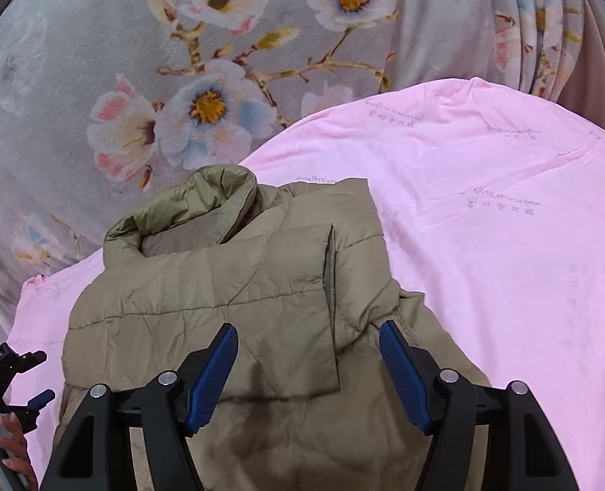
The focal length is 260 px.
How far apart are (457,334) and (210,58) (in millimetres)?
477

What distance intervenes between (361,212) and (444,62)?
1.321 ft

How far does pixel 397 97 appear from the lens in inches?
15.34

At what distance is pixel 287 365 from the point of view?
0.145m

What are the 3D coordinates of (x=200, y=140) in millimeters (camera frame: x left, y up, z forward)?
(191, 197, 434)

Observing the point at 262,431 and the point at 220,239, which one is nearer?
the point at 262,431

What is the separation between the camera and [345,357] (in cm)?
15.0

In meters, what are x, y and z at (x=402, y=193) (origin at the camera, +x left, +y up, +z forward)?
(-0.111, 0.059, 0.274)

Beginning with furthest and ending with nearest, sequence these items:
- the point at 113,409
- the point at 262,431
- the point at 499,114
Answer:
the point at 499,114, the point at 262,431, the point at 113,409

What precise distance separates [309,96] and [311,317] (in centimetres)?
40.6

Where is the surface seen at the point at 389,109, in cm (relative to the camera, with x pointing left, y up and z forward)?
(-15.0, 23.8, 39.3)

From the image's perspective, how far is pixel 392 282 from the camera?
0.172 meters

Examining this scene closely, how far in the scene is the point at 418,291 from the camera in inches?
7.37

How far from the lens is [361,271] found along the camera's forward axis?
17.5 cm

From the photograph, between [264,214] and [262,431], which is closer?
[262,431]

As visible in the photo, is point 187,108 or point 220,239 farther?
point 187,108

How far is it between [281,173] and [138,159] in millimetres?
291

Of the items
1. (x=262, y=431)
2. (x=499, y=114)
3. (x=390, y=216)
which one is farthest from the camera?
(x=499, y=114)

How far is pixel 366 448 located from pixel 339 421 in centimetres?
2.3

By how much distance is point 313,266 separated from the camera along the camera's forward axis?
0.174m

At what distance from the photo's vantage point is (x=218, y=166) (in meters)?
0.319

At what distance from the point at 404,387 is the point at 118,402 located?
10.2cm

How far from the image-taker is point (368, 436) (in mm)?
108
